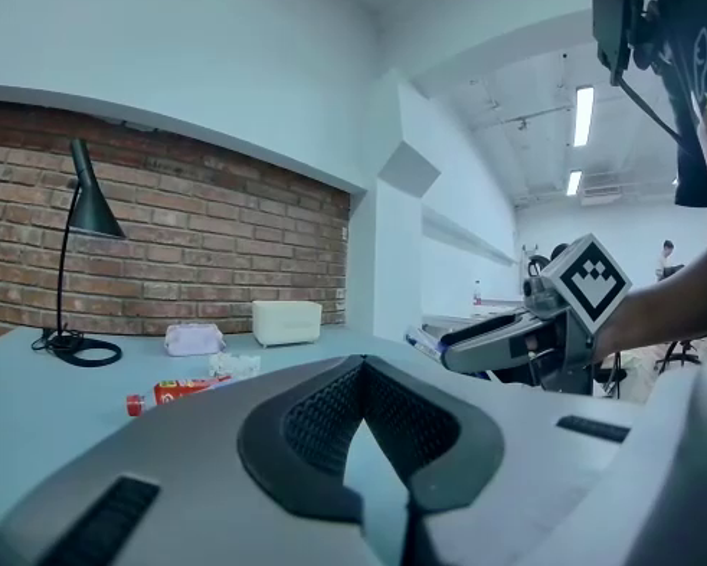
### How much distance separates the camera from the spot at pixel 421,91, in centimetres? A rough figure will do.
96

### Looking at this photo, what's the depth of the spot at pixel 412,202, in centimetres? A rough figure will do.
113

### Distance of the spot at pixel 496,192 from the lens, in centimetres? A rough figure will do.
301

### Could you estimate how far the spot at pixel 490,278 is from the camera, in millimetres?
3010

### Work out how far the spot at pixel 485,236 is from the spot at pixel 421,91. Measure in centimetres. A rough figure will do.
199

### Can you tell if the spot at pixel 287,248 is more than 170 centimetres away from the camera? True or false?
false

